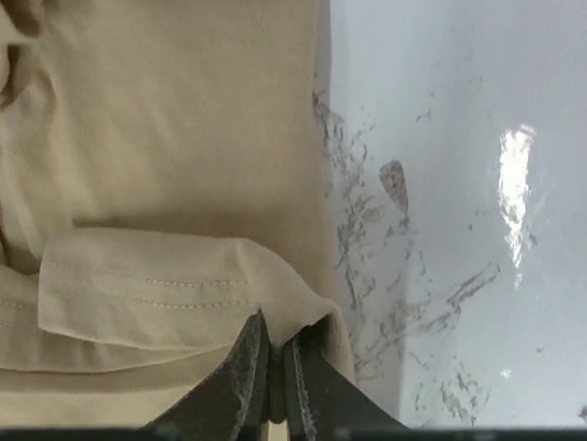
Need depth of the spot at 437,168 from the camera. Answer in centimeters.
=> 15.6 cm.
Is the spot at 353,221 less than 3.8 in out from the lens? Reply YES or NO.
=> NO.
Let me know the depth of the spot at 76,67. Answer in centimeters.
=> 16.4 cm.
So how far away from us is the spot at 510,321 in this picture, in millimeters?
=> 165 mm.
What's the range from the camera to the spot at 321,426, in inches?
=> 3.0 in.
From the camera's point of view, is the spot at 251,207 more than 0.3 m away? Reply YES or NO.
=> NO.
